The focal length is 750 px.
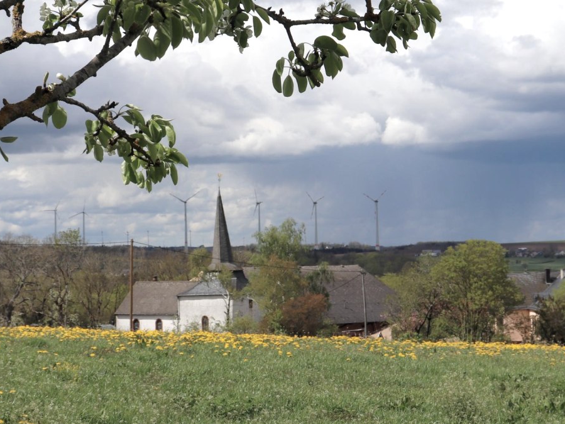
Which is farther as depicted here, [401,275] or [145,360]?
[401,275]

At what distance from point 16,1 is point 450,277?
60.6m

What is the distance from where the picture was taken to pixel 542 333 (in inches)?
2329

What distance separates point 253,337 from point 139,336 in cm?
443

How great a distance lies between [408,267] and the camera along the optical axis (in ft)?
231

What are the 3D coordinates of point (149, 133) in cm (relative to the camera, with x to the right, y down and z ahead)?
(-99, -59, 554)

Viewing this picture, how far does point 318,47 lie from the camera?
4.60 m

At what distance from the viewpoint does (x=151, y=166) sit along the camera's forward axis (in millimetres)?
5920

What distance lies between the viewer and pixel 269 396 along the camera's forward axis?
12.5 meters

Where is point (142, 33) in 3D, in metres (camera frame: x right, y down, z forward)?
(-0.71, -0.91, 3.79)

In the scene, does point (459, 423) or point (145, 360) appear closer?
point (459, 423)

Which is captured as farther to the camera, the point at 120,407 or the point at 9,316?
the point at 9,316

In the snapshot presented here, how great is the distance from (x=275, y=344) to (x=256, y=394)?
804 centimetres

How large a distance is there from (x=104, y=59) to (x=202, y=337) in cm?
1681

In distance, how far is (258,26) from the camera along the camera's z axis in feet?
15.6

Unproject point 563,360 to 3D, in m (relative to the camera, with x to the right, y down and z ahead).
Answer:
(7.62, 4.04, 20.65)

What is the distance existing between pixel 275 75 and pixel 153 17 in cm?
114

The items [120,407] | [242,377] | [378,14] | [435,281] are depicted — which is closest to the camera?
[378,14]

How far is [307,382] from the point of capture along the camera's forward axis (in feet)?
47.3

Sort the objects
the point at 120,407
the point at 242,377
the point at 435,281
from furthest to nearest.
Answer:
the point at 435,281, the point at 242,377, the point at 120,407

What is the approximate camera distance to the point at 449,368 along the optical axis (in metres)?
17.3

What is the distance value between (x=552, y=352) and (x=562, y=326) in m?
38.0

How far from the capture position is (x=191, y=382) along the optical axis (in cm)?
1359
